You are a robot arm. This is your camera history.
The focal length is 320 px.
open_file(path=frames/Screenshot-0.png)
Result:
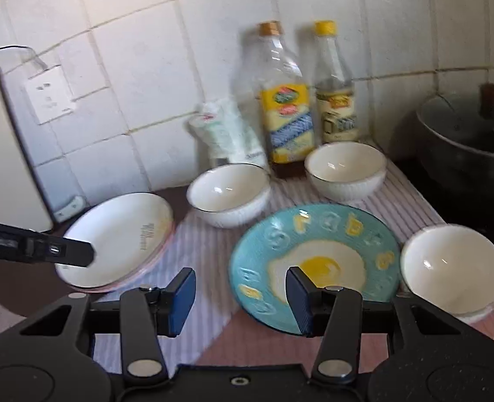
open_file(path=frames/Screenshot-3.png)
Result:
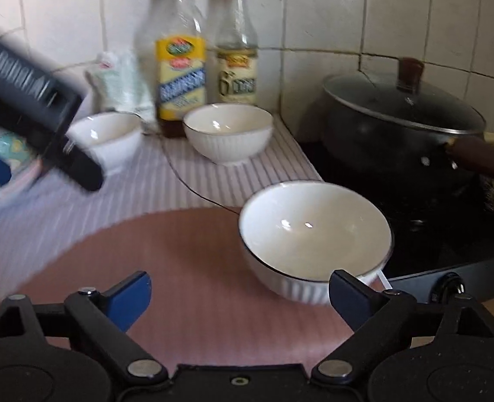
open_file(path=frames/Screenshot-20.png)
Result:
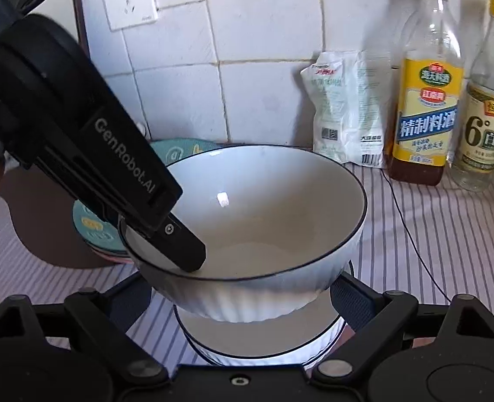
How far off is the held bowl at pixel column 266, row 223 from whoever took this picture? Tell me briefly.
Around 7 inches.
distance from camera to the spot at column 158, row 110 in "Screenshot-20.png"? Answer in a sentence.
The spot at column 158, row 110 in "Screenshot-20.png" sits about 20 inches away.
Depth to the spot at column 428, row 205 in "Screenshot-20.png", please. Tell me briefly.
Depth: 13 inches.
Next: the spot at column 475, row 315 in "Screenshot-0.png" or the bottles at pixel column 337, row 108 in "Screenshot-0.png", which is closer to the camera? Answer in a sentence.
The spot at column 475, row 315 in "Screenshot-0.png" is the nearer one.
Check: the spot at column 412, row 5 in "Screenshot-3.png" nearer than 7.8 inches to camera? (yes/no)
no
